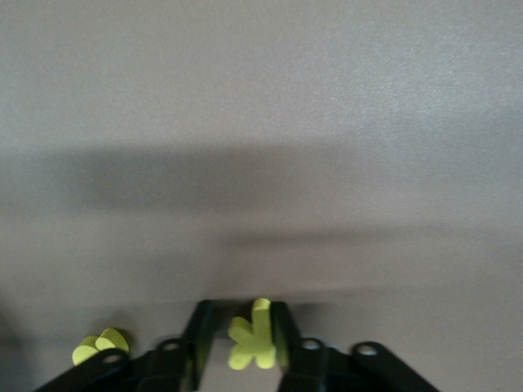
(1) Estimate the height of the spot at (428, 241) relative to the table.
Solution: 0.000 m
